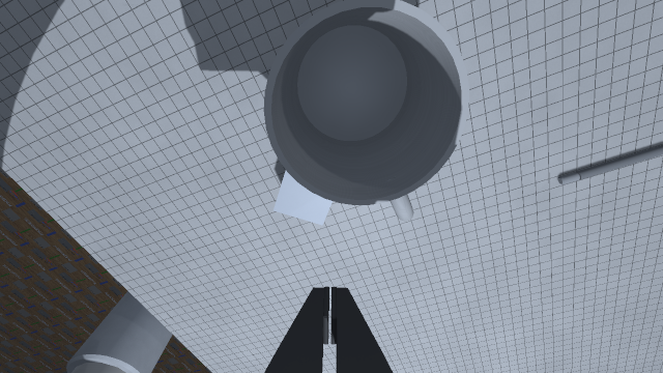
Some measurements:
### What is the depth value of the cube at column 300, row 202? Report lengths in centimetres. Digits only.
19.4

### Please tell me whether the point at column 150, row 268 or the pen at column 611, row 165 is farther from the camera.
point at column 150, row 268

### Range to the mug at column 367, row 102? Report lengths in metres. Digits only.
0.194

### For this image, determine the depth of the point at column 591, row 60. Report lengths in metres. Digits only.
0.185

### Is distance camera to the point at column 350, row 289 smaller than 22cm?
nope

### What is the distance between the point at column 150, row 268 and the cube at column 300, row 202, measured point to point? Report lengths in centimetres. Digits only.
19.5

